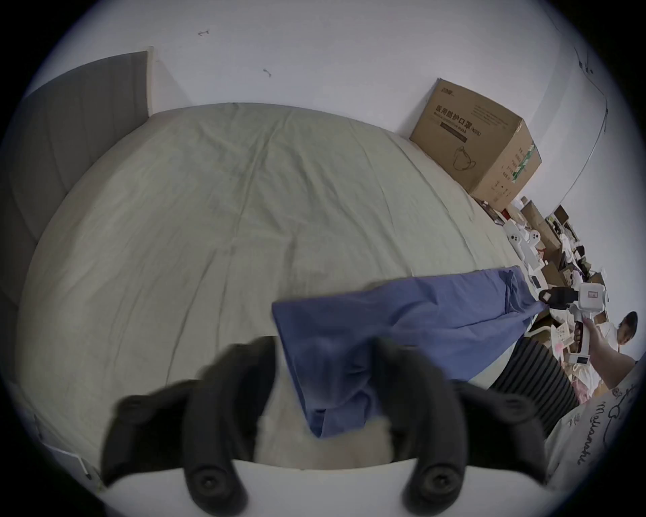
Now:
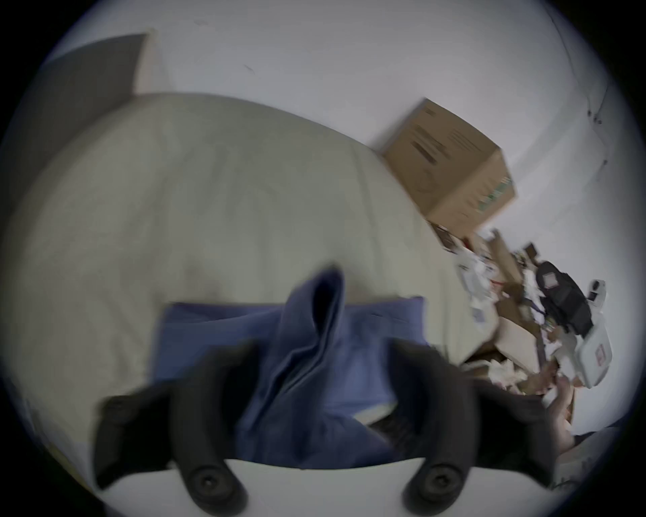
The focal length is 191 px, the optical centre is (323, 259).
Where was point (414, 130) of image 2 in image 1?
[437, 111]
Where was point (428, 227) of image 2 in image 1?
[476, 203]
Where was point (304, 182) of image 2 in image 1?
[377, 174]
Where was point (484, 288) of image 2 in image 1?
[535, 255]
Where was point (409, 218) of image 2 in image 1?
[461, 197]
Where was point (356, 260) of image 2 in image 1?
[447, 238]
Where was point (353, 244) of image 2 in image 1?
[439, 225]
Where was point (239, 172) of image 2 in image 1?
[319, 169]
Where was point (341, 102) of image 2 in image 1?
[366, 97]
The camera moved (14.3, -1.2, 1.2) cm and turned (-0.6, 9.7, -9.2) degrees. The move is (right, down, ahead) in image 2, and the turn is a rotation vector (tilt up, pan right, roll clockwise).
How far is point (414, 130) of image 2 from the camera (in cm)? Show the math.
Same point in image 1: (437, 111)
Lens distortion: too large to triangulate
Depth: about 86.0 cm
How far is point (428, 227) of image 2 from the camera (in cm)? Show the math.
Same point in image 1: (476, 203)
Lens distortion: too large to triangulate
Depth: about 77.5 cm
